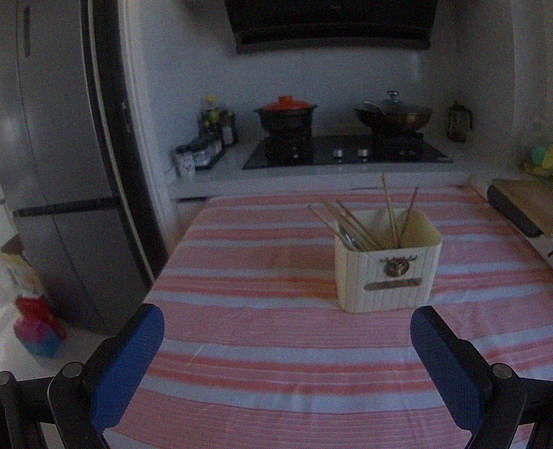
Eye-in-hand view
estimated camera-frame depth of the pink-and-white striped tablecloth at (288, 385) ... 14.0 inches
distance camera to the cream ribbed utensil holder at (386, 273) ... 16.2 inches
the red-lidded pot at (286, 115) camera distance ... 40.7 inches
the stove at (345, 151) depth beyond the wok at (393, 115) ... 6.0 inches
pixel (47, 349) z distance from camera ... 45.8 inches
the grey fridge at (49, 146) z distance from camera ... 33.6 inches
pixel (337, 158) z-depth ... 39.4 inches
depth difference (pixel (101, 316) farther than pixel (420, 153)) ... 11.2 inches
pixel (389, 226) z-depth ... 19.9 inches
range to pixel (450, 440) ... 9.3 inches
